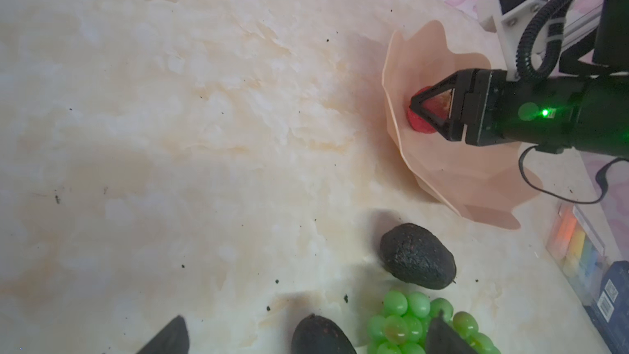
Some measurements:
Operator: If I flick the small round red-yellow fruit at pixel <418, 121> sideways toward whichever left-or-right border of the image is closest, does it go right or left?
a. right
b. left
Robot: a. right
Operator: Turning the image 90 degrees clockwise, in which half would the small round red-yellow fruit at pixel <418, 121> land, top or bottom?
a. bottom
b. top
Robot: a. bottom
